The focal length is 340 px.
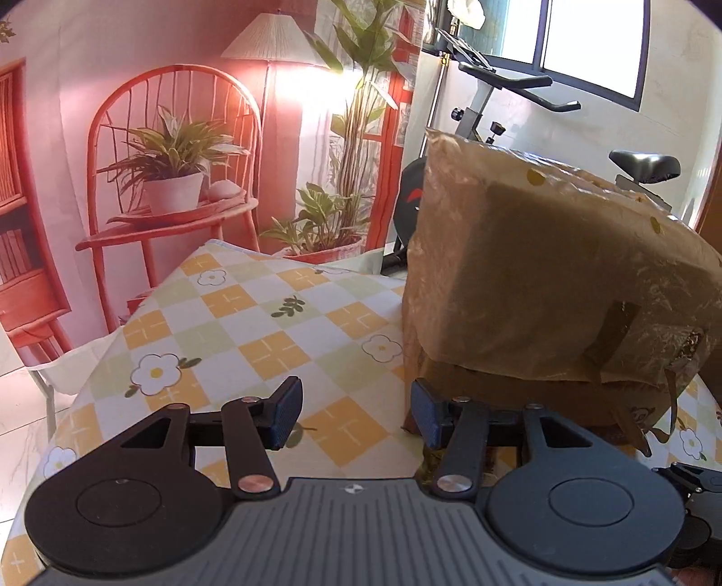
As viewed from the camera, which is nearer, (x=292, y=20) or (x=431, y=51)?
(x=292, y=20)

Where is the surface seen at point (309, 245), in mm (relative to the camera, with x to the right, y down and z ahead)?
(-139, -182, 1000)

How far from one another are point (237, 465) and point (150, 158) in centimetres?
72.7

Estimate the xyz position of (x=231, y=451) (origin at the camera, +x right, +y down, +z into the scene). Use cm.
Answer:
(-3.0, 3.5, 7.1)

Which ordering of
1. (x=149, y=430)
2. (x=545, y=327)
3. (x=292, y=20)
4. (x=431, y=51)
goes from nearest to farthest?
1. (x=149, y=430)
2. (x=545, y=327)
3. (x=292, y=20)
4. (x=431, y=51)

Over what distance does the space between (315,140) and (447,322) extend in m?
0.779

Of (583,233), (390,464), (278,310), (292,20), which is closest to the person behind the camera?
(583,233)

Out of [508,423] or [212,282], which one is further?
[212,282]

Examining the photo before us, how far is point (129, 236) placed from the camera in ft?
2.042

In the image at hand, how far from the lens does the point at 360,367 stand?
0.336 m

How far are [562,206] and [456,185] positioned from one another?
0.061 metres

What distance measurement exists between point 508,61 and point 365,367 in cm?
159.8

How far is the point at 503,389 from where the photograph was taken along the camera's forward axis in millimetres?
224

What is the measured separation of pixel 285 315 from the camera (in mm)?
389

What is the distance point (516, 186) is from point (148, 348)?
36.2 centimetres

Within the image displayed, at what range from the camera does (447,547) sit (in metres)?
0.041

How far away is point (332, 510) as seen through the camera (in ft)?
0.166

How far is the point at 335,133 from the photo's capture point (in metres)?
0.838

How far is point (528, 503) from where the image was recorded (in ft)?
0.157

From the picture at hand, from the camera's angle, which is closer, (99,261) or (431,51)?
(99,261)

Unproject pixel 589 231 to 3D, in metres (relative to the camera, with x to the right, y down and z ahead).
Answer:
(0.126, -0.040, 0.146)

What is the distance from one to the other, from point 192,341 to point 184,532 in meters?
0.326

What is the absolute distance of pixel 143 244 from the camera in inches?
25.84
